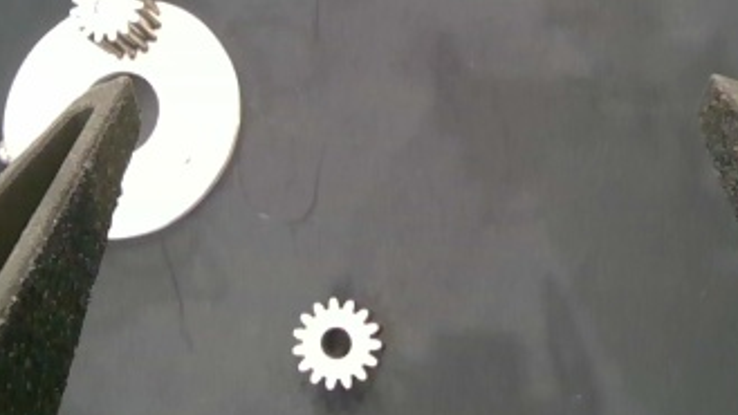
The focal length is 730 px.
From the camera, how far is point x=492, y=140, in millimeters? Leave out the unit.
382
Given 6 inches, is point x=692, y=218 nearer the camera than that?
Nope
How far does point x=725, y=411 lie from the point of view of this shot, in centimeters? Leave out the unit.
35.3
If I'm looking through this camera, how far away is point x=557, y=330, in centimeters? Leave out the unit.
36.6
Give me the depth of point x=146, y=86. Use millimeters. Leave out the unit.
408
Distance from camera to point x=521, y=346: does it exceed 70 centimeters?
Nope
